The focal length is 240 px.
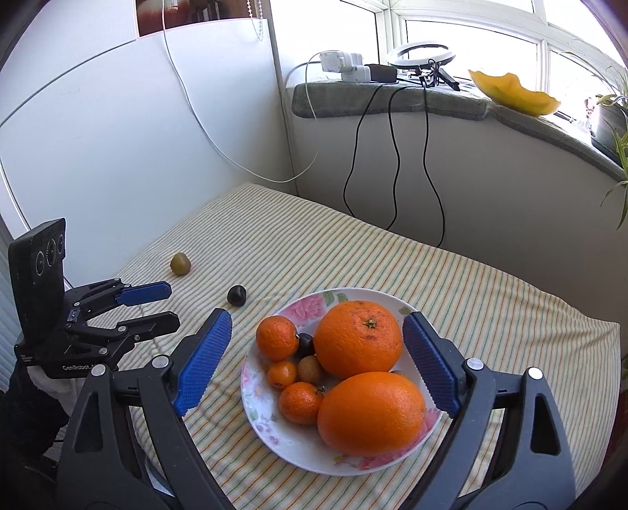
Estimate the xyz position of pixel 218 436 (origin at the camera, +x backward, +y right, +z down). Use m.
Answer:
(-0.161, -0.090, 0.176)

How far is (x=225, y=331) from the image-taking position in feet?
0.343

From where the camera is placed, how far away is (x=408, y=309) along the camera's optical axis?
216 mm

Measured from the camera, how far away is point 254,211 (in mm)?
432

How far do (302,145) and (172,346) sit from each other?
510 millimetres

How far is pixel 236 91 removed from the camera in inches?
16.60

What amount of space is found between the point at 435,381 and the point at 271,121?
0.604 m

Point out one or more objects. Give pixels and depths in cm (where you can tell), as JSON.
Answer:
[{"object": "yellow dish", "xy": [512, 94]}, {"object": "flowered white plate", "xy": [275, 426], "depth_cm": 15.3}, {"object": "dark plum", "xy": [236, 295], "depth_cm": 27.5}, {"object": "yellow-green fruit", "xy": [179, 263], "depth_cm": 32.0}, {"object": "power strip", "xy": [344, 63], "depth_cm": 37.1}, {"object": "ring light", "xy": [422, 53]}]

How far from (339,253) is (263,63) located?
47.8cm

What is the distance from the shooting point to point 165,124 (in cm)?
34.0

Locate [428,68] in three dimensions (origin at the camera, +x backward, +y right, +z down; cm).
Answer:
(-48.8, 32.3, -51.8)

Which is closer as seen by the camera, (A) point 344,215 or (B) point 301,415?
(B) point 301,415

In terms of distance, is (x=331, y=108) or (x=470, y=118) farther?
(x=331, y=108)

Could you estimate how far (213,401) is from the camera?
189mm

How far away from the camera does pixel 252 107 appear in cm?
47.3

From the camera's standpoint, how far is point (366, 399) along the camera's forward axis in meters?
0.124

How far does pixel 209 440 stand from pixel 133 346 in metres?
0.116

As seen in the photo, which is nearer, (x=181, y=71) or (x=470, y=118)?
(x=470, y=118)
